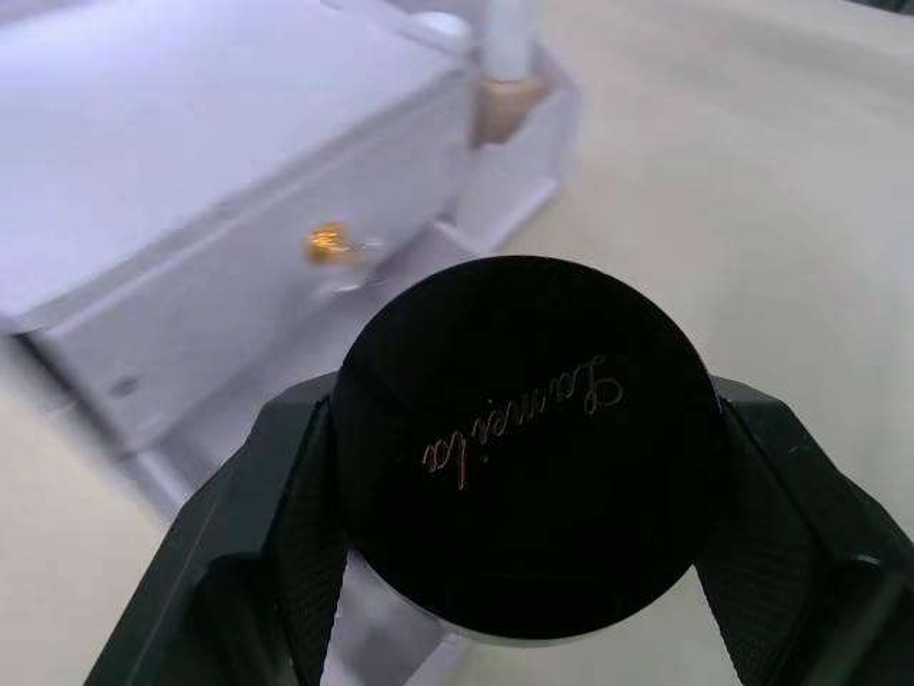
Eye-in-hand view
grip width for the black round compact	0.050 meters
